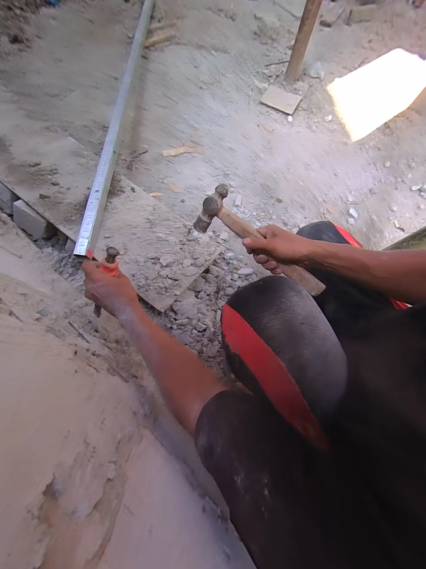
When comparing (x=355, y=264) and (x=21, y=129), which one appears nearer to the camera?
(x=355, y=264)

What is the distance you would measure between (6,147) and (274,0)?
186.1 cm

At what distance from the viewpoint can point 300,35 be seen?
869 mm

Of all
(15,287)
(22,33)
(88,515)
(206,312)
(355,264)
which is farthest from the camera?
(22,33)

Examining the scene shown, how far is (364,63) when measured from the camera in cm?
114.4

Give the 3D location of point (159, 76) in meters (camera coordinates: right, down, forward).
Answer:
(-0.266, -1.031, 1.037)

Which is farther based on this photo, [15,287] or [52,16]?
[52,16]

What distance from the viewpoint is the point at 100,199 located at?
624 millimetres

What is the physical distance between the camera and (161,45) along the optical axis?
1125 millimetres

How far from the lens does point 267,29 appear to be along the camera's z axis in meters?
1.21

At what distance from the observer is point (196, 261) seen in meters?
0.64

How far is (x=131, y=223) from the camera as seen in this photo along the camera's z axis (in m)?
0.66

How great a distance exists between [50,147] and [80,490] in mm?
986

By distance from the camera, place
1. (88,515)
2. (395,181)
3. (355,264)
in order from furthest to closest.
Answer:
1. (395,181)
2. (355,264)
3. (88,515)

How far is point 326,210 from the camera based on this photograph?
0.85 metres

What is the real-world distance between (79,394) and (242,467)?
16.5 centimetres

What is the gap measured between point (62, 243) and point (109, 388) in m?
0.66

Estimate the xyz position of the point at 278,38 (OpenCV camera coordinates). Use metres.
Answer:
(0.374, -1.413, 1.200)

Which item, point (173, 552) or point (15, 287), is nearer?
point (173, 552)

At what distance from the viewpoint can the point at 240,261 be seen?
30.26 inches

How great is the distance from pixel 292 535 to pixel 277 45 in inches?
73.95

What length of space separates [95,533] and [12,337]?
0.16 m

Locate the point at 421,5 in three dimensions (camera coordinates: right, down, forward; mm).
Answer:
(1196, -1593, 1194)
